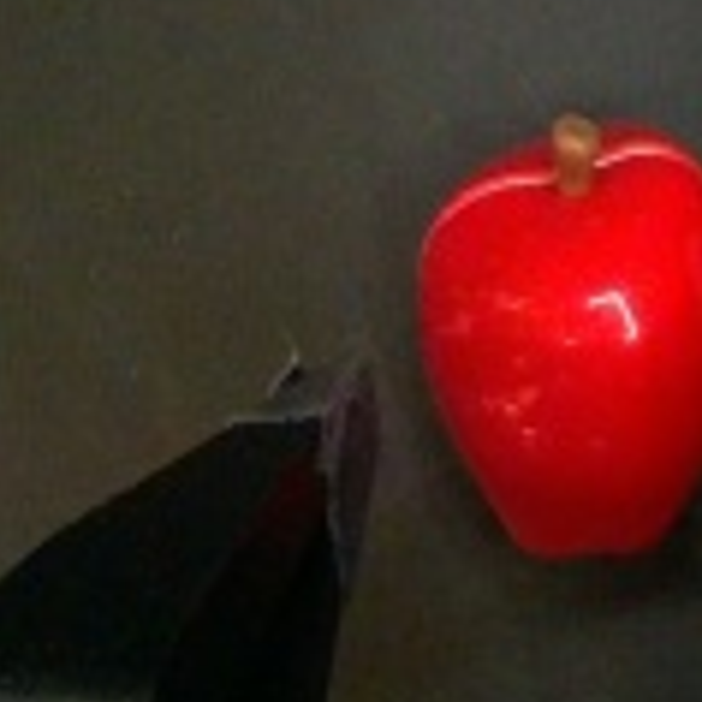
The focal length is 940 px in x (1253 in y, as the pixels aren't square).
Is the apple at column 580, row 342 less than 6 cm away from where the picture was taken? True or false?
False.
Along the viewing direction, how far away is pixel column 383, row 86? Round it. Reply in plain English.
Approximately 18 cm.
